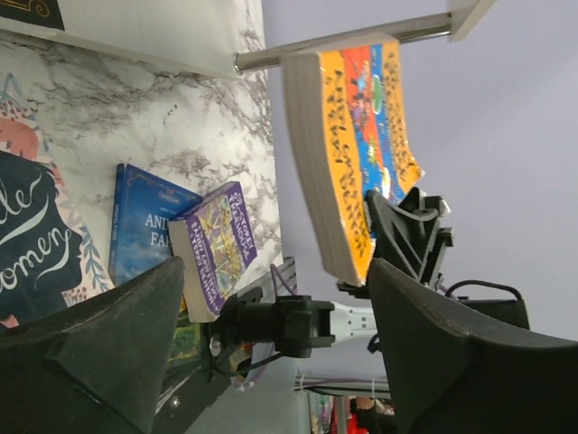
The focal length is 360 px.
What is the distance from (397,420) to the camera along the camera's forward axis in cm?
11.1

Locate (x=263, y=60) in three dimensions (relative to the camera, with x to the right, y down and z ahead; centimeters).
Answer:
(-3.8, -21.3, 46.6)

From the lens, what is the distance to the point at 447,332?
2.97 inches

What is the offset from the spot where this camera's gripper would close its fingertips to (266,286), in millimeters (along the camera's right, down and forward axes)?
(-44, 112, 569)

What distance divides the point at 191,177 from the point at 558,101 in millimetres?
687

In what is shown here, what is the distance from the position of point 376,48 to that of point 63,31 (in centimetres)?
19.6

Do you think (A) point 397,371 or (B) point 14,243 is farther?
(B) point 14,243

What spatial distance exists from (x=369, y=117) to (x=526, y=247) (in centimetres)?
64.3

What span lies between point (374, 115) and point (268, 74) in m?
0.628

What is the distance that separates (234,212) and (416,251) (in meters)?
0.311

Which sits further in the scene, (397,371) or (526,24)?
(526,24)

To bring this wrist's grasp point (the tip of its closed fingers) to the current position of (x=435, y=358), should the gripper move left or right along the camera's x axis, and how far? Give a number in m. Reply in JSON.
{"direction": "right", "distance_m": 0.040}

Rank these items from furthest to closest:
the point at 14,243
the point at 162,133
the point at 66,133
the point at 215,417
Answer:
the point at 215,417 > the point at 162,133 > the point at 66,133 > the point at 14,243

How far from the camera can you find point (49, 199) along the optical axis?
0.785 feet

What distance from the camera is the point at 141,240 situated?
1.185ft

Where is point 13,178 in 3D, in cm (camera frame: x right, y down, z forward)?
(-17.3, -2.7, 21.7)

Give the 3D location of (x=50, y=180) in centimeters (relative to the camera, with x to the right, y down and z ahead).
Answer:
(-16.8, -2.8, 24.3)

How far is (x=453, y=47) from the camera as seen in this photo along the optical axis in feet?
2.322

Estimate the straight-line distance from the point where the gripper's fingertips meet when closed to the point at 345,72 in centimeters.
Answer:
11.4

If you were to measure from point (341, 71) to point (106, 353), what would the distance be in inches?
6.56

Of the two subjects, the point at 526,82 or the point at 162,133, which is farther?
the point at 526,82

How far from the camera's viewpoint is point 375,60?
24.3cm

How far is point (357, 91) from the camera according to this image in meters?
0.211

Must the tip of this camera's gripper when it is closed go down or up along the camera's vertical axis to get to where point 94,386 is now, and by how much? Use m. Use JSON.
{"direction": "down", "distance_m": 0.020}

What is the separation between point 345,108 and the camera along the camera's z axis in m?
0.196

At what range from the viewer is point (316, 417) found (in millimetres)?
1017

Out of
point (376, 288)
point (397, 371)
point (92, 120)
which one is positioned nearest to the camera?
point (397, 371)
